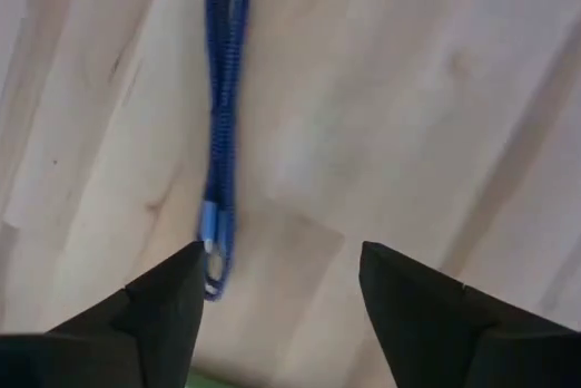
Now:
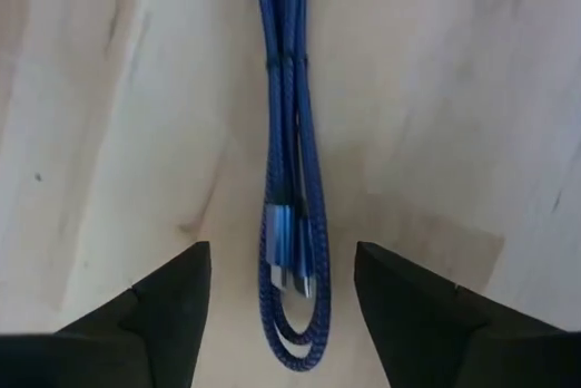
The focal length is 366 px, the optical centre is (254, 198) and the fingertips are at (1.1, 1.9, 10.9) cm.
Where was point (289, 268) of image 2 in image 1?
[213, 241]
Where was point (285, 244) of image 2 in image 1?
[211, 225]
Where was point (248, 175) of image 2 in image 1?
[194, 178]
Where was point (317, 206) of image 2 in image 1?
[231, 204]
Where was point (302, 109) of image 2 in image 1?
[228, 143]
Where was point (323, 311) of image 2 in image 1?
[226, 267]
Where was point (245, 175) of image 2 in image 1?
[192, 177]
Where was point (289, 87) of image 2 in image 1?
[222, 129]
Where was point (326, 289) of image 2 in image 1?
[228, 253]
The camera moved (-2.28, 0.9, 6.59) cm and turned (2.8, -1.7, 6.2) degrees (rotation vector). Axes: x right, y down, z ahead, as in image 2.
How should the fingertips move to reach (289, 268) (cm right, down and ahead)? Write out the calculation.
Same point in image 1: (213, 241)
Lens distortion: small
Corrected for the turn = (213, 241) rotated by (-2.8, 1.7, -6.2) degrees = (230, 263)
Shift in x = 230 - 289 = -59 px
Pixels from centre = 230 - 254 = -24 px
Depth = (focal length * move right - pixels from centre * move ahead) / shift = (366 * (-2.28) - (-24) * 6.59) / (-59) = (-834.48 - (-158.16)) / (-59) = -676.32 / (-59) = 11.5 cm
Right of the camera = (x - centre x) * depth / focal length = (289 - 254) * 11.5 / 366 = 1.1 cm
Down from the camera = (y - centre y) * depth / focal length = (268 - 198) * 11.5 / 366 = 2.2 cm
From the fingertips = (right, down, depth) - fingertips = (1.1, 2.2, 11.5) - (1.1, 1.9, 10.9) = (0.0, 0.3, 0.6) cm
Between the fingers? yes
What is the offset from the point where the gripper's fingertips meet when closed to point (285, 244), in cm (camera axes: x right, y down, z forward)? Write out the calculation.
Same point in image 1: (211, 225)
Lens distortion: small
Corrected for the turn = (211, 225) rotated by (-2.8, 1.7, -6.2) degrees = (226, 247)
Shift in x = 226 - 285 = -59 px
Pixels from centre = 226 - 254 = -28 px
Depth = (focal length * move right - pixels from centre * move ahead) / shift = (366 * (-2.28) - (-28) * 6.59) / (-59) = (-834.48 - (-184.52)) / (-59) = -649.96 / (-59) = 11.0 cm
Right of the camera = (x - centre x) * depth / focal length = (285 - 254) * 11.0 / 366 = 0.9 cm
Down from the camera = (y - centre y) * depth / focal length = (244 - 198) * 11.0 / 366 = 1.4 cm
From the fingertips = (right, down, depth) - fingertips = (0.9, 1.4, 11.0) - (1.1, 1.9, 10.9) = (-0.2, -0.5, 0.1) cm
Between the fingers? yes
